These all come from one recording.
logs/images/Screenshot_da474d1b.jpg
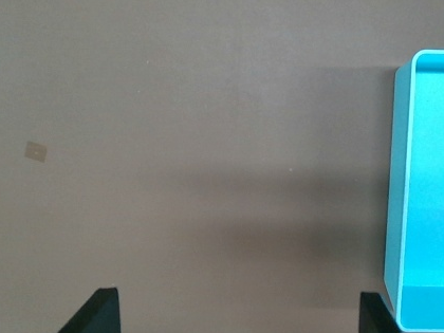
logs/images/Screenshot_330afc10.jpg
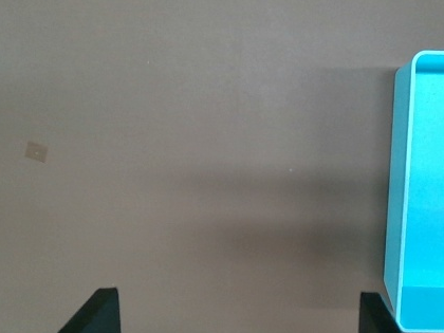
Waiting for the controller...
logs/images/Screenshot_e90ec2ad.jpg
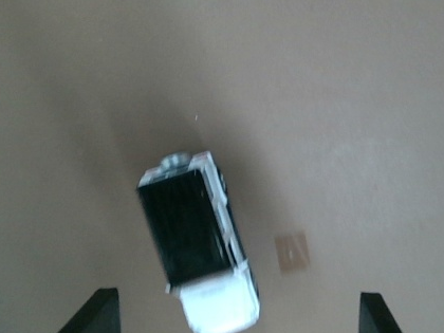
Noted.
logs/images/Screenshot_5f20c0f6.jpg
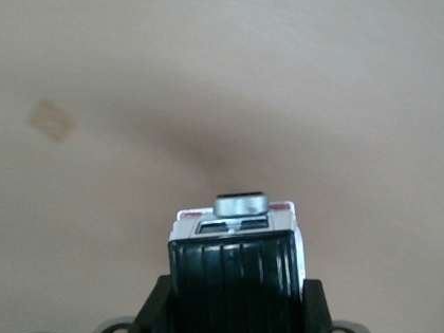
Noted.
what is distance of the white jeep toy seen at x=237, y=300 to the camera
It's roughly 0.142 m from the lens.
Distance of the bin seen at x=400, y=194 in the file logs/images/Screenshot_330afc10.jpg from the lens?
Around 0.466 m.
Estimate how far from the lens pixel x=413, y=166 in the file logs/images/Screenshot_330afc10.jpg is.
0.523 m.
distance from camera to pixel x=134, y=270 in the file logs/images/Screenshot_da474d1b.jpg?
Estimated at 0.602 m.
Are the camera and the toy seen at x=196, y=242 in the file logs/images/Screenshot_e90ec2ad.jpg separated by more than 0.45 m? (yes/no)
no
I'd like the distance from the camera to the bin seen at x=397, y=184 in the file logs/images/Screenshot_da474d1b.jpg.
Roughly 0.481 m.
